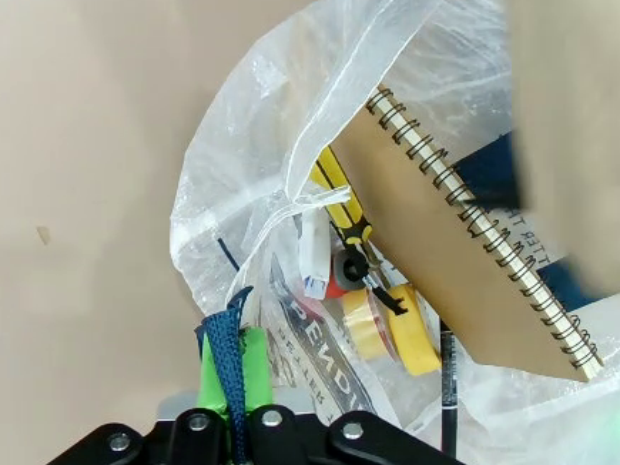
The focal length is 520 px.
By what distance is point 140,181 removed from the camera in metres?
0.334

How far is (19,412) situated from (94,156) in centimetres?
18.5

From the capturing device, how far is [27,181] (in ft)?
1.011

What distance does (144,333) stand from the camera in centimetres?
32.9

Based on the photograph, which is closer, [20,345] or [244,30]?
[20,345]

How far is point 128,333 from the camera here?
325 mm

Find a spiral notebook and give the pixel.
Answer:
[446,247]

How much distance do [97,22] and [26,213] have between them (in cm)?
14.6

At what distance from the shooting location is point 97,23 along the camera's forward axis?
0.328 meters

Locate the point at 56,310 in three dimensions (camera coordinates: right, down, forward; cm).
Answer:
(-16.7, 5.2, 31.0)

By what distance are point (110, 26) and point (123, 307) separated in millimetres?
200

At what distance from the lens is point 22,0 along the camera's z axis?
12.20 inches

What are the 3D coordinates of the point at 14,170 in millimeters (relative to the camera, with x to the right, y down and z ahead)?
(-197, -42, 305)

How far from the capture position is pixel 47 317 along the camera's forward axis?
0.308 m

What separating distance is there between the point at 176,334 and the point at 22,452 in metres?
0.141

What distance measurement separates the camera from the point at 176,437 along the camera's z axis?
9.8cm
